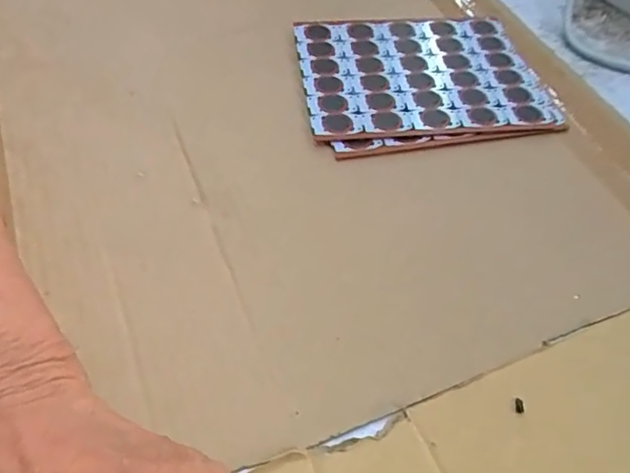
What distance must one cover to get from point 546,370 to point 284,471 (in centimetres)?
12.3

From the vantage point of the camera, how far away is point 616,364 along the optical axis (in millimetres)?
244

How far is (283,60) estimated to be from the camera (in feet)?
1.203

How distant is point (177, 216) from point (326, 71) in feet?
0.489

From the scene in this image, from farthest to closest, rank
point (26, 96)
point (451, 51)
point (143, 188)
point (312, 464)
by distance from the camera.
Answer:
point (451, 51), point (26, 96), point (143, 188), point (312, 464)

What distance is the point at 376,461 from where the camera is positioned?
21.0 cm

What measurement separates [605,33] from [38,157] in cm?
41.5

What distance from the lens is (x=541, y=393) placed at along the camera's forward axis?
0.755 feet

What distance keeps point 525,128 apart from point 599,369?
0.516ft

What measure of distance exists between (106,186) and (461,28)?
0.270 metres

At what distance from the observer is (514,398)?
227 mm

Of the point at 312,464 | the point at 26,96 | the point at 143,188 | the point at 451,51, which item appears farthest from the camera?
the point at 451,51

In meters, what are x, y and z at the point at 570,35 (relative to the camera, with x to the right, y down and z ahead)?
(0.200, -0.157, 0.417)

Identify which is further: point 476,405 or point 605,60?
point 605,60

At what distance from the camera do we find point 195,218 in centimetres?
27.8

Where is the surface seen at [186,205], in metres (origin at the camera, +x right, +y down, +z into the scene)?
(-0.068, -0.016, 0.281)

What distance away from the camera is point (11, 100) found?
0.317 metres

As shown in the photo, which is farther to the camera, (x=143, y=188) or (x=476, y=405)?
(x=143, y=188)

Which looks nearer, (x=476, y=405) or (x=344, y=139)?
(x=476, y=405)

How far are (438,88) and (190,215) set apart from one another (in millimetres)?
182

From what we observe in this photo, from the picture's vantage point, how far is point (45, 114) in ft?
1.026

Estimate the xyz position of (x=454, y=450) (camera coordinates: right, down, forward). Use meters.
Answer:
(0.056, 0.086, 0.214)

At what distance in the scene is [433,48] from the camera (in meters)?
0.377
